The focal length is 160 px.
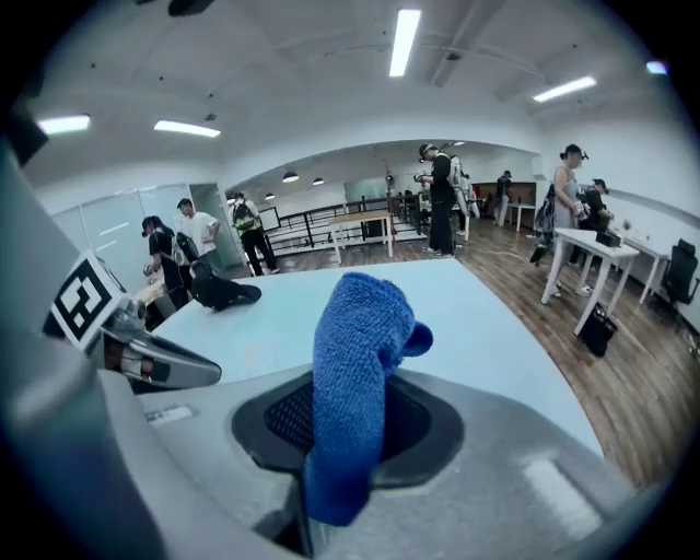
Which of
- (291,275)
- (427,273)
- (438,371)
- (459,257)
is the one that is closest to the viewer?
(438,371)

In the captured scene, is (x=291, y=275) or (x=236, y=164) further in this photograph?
(x=236, y=164)

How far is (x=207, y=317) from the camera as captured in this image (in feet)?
1.533

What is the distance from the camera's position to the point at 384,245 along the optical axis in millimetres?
3404

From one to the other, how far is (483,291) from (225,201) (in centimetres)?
502.6

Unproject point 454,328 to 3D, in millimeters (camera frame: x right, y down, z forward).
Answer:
(203, 92, 291)

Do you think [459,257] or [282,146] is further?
[282,146]

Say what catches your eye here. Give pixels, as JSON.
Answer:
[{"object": "cloth", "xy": [357, 351]}]

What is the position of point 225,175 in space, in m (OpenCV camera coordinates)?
(-3.095, -2.613, 3.031)

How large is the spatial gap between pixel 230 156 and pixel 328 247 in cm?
334.1

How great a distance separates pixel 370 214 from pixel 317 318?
267.9 centimetres

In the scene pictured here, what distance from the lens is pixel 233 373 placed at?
261mm

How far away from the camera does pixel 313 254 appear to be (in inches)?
146.20

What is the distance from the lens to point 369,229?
3.773m

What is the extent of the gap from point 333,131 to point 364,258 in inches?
105.02

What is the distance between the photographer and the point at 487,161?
139.21 inches

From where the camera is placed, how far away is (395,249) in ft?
10.057

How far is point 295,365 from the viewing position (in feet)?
0.892
